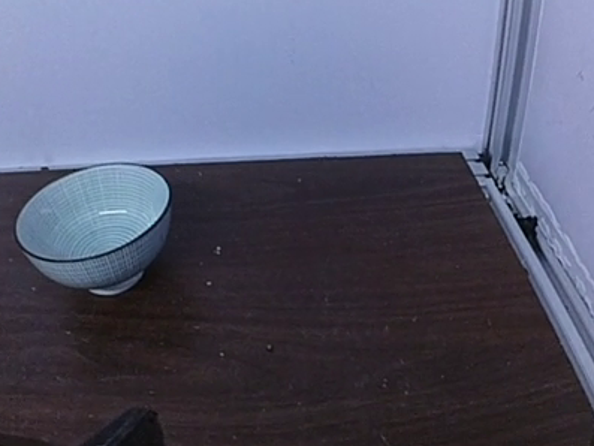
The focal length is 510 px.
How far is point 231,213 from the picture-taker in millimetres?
414

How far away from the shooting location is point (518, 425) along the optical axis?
239mm

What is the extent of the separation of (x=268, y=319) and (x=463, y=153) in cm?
29.6

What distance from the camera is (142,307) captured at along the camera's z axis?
33.1 centimetres

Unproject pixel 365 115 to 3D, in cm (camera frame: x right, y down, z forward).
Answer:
(6.7, -10.5, 48.9)

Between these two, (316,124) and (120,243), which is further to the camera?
(316,124)

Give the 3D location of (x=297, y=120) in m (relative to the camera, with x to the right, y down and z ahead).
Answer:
(-0.001, -0.100, 0.493)

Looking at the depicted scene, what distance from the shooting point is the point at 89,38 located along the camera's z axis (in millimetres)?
442

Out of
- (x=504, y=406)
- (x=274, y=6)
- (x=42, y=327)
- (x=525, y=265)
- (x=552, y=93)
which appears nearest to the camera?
(x=504, y=406)

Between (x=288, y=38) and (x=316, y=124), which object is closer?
(x=288, y=38)

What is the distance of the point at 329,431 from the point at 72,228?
0.229 m

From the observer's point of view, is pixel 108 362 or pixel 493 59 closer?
pixel 108 362

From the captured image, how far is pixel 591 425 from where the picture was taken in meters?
0.229

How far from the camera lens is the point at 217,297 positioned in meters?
0.337

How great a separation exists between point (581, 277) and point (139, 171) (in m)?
0.348

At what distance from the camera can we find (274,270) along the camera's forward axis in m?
0.356

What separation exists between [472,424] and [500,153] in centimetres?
32.6

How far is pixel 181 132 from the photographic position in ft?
1.638

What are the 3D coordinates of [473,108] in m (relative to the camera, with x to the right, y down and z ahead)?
(0.178, -0.115, 0.484)

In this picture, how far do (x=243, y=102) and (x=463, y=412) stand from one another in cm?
34.7

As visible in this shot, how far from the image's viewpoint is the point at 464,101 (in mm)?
480

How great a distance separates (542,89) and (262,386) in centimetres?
35.2

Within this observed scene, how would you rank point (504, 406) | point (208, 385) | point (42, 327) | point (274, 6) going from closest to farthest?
1. point (504, 406)
2. point (208, 385)
3. point (42, 327)
4. point (274, 6)
